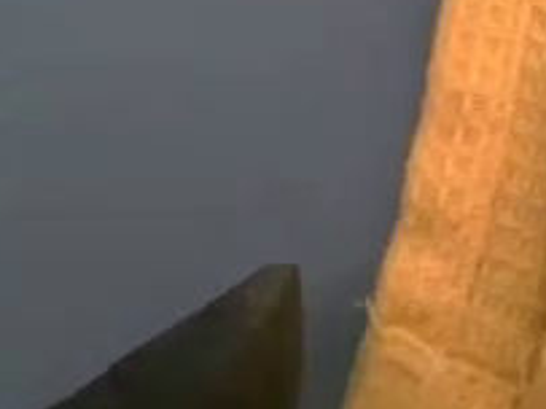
more remote of the bench near <9, 39> and pixel <442, 386> - the bench near <9, 39>
camera-to-pixel <4, 92> distance - 0.132 m
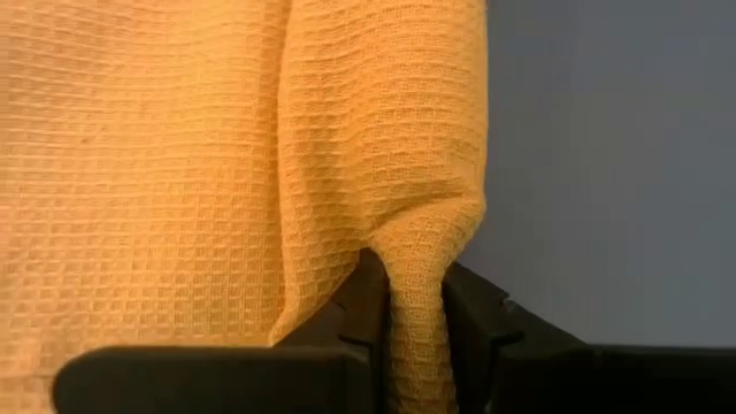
more remote of the towel near <416, 267> and pixel <130, 189> - pixel <130, 189>
camera-to-pixel <338, 131> distance - 0.099 m
